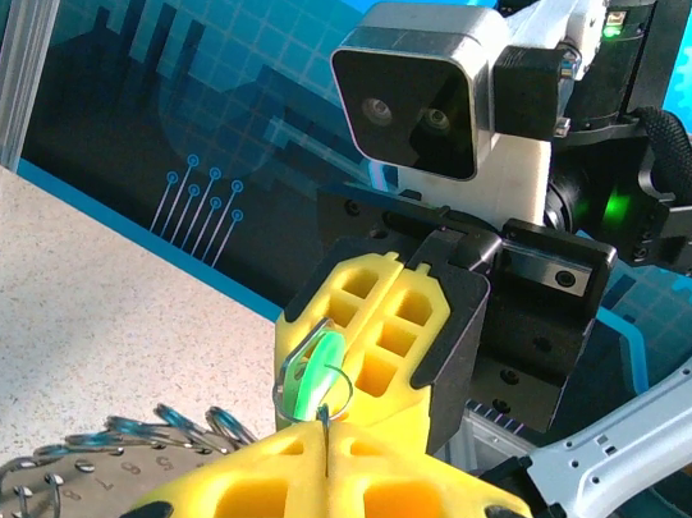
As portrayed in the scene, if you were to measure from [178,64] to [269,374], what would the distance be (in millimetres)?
428

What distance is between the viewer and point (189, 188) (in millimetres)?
722

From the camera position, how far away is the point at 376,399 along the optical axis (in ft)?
0.42

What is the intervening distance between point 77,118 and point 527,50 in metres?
0.74

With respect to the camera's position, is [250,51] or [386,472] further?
[250,51]

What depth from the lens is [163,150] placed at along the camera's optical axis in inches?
27.86

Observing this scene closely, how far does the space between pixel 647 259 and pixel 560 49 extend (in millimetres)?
148

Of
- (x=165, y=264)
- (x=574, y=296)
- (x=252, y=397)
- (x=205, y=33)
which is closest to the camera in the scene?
(x=574, y=296)

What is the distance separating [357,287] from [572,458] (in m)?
0.35

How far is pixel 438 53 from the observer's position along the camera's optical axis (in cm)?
12.1

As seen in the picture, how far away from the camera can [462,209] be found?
17.9cm

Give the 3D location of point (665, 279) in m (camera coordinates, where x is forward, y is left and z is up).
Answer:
(0.671, -0.420, -0.027)

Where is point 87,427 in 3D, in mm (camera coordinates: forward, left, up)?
(421, 227, -148)

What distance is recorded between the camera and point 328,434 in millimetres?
84

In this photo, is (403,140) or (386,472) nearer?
(386,472)

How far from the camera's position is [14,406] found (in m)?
0.40

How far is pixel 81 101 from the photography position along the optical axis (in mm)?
698
